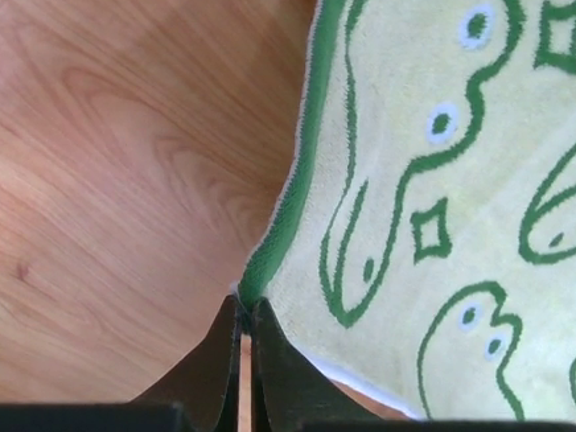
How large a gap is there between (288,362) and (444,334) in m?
0.261

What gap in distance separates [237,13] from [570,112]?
195 millimetres

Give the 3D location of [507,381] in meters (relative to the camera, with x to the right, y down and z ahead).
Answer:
(0.161, 0.121, 0.383)

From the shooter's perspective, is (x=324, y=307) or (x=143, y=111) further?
(x=324, y=307)

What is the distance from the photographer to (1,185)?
190mm

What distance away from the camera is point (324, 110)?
0.747 ft

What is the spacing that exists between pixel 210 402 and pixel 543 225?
0.982 feet

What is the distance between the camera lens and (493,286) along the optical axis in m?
0.329

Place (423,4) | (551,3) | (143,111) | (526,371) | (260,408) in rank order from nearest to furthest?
(260,408)
(143,111)
(423,4)
(551,3)
(526,371)

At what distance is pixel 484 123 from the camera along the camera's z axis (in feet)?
0.882

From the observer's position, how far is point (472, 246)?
0.305m

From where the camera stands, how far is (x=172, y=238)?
22.9cm

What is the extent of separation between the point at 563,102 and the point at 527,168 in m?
0.038

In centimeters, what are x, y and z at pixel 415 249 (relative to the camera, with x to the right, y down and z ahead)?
(6.9, 1.8, 28.7)

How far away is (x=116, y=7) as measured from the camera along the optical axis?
18.1cm

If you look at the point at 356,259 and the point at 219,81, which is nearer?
the point at 219,81

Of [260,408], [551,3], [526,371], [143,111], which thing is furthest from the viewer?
[526,371]

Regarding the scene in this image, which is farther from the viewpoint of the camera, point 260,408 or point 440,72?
point 440,72

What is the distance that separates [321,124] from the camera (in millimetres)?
230

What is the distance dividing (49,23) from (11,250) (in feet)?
0.297

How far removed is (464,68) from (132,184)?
0.161m

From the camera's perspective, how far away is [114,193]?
0.209m

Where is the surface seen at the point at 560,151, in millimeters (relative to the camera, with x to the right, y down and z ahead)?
(152, -36, 299)
